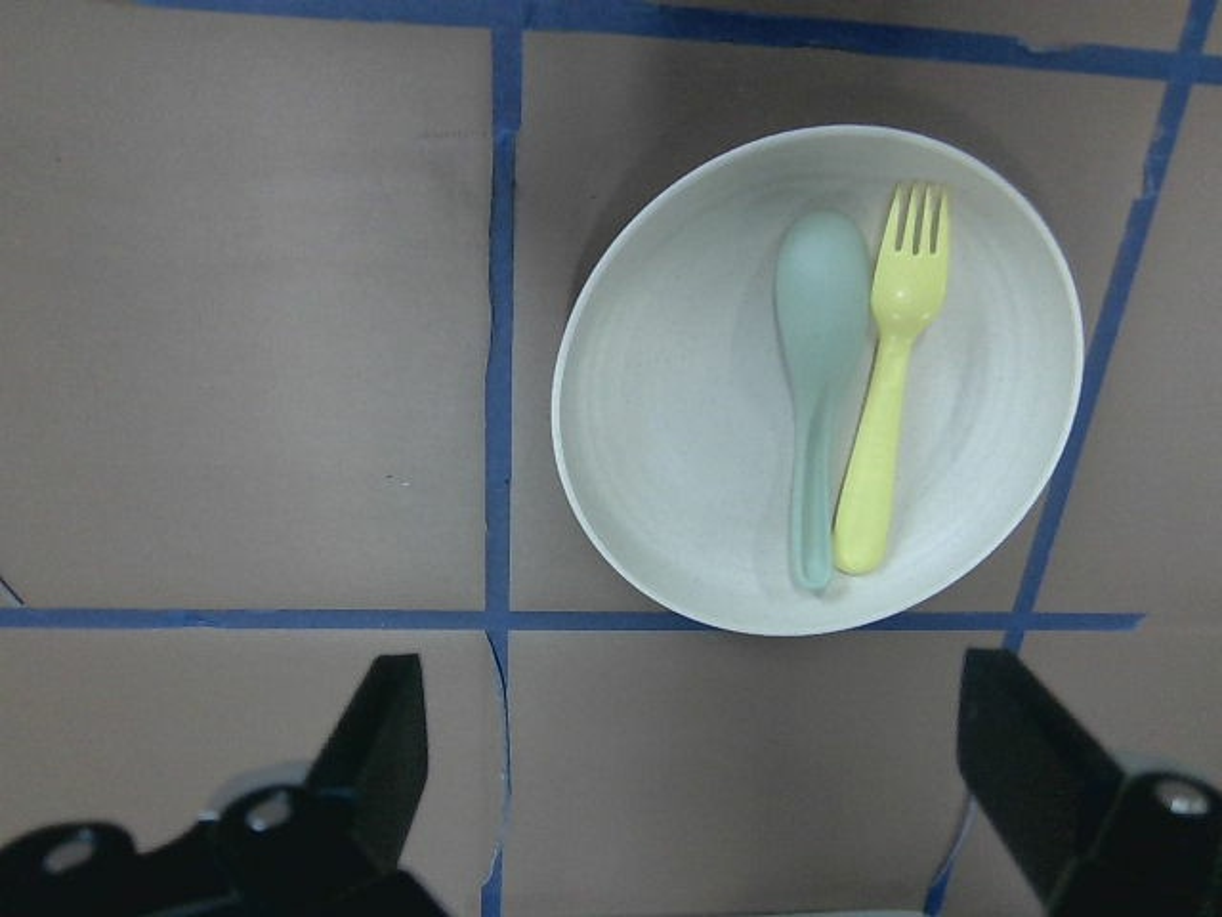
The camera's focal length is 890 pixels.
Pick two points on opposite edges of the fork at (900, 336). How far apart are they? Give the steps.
Physical size ~ 15.4 cm
Opposite edges: (861, 571), (926, 181)
Size in pixels = sqrt((926 - 861)**2 + (571 - 181)**2) = 395 px
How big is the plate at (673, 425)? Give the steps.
Physical size ~ 19.6 cm
Opposite edges: (622, 575), (1011, 186)
Size in pixels = sqrt((1011 - 622)**2 + (575 - 186)**2) = 550 px
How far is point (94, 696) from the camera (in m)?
0.378
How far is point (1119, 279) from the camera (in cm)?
34.8
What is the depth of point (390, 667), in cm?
13.5
